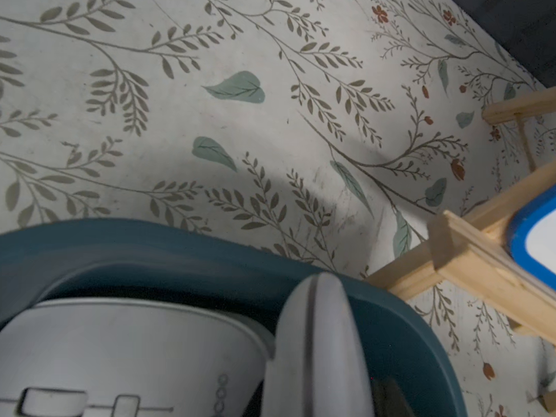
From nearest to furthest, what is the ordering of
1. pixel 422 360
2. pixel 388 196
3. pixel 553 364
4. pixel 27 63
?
pixel 422 360 < pixel 27 63 < pixel 388 196 < pixel 553 364

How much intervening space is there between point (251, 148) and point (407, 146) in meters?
0.115

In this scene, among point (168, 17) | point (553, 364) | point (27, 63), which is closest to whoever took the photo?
point (27, 63)

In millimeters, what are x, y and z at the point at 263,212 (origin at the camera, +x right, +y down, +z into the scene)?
(-6, 2, 178)

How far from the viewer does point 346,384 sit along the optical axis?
0.066m

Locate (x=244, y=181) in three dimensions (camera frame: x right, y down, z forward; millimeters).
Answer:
(-16, -13, 178)

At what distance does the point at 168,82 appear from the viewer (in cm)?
17.5

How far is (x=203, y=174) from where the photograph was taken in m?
0.171

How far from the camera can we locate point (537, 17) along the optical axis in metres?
0.298

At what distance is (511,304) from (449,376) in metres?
0.033

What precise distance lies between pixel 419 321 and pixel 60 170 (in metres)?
0.147

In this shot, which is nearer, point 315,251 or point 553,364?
point 315,251

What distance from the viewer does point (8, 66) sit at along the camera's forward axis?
0.152 m

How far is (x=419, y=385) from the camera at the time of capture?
0.123m

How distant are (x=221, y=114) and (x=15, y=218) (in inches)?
3.59

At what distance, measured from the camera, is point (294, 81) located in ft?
0.674

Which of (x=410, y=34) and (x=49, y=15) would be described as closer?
(x=49, y=15)

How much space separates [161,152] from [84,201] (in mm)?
36

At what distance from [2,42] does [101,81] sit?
0.112 feet

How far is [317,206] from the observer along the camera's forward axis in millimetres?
191

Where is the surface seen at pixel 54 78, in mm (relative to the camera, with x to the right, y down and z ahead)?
(-90, -50, 157)

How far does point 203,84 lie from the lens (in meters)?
0.182

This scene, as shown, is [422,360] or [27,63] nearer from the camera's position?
[422,360]
